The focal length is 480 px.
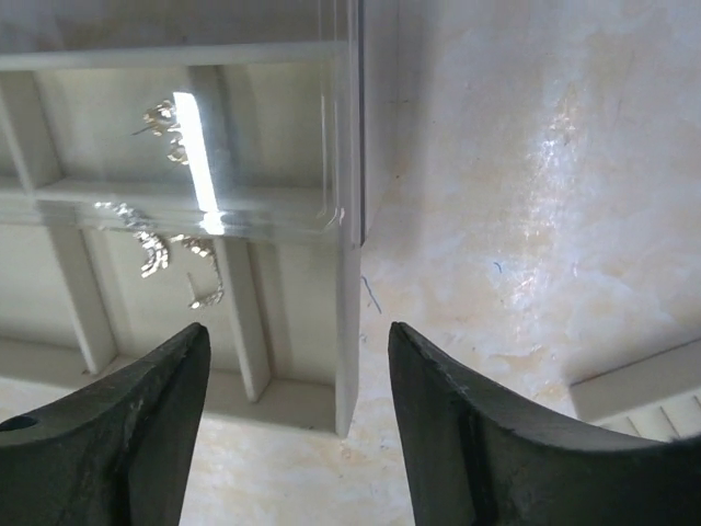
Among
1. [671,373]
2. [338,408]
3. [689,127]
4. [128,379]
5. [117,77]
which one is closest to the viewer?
[128,379]

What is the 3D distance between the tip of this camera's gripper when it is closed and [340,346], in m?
0.03

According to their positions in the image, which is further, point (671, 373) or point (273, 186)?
point (671, 373)

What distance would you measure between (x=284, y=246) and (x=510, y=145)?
0.381 ft

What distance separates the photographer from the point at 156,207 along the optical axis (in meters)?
0.16

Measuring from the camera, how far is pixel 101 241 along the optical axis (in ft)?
0.59

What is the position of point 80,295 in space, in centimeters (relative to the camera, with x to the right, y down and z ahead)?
(-11.4, 1.4, 19.0)

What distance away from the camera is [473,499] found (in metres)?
0.08

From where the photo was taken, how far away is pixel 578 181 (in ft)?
0.71

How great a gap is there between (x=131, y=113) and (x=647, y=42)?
195 millimetres

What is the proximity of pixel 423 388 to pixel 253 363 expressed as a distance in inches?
3.53

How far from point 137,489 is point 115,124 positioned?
121mm

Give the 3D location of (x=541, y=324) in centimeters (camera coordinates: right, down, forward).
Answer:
(9.7, 3.2, 25.0)

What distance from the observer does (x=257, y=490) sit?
34.7 centimetres

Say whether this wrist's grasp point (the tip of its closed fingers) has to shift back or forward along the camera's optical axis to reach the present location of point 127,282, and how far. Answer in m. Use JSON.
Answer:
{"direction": "forward", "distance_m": 0.040}

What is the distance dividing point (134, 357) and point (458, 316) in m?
0.16

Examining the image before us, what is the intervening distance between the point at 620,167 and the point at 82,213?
221 millimetres

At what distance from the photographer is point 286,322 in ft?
0.59

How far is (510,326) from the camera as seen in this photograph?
25.3 cm

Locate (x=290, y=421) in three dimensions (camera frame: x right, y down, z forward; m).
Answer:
(-0.023, 0.061, 0.179)

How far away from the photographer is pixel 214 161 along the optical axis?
0.15m

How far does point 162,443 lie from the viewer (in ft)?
0.31

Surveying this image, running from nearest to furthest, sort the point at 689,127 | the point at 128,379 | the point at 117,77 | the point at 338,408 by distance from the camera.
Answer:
the point at 128,379
the point at 117,77
the point at 338,408
the point at 689,127

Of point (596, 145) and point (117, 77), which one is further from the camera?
point (596, 145)

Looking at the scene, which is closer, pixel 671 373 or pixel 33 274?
pixel 33 274

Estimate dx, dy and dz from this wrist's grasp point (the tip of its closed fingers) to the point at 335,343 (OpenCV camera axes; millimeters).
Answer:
(11, 9, 31)

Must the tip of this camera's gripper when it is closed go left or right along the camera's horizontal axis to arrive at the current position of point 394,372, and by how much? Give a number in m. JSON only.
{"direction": "right", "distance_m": 0.029}
